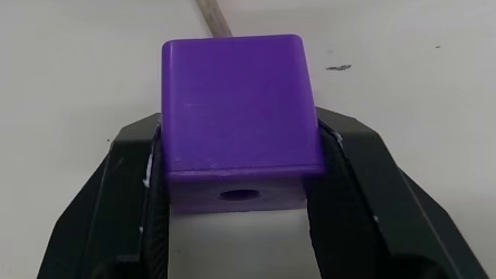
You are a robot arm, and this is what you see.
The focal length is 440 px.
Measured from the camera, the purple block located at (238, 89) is 8.3cm away.
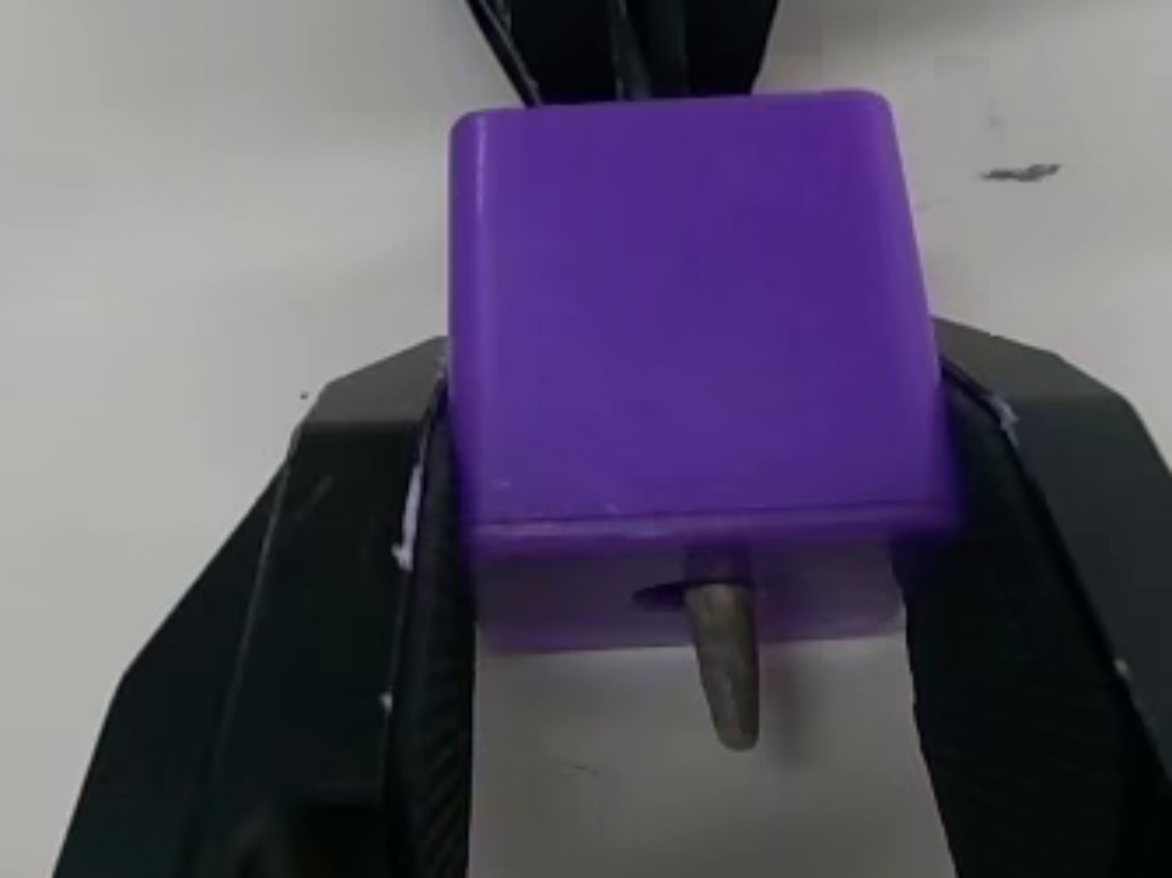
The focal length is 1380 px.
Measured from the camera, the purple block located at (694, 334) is 8.0cm away.
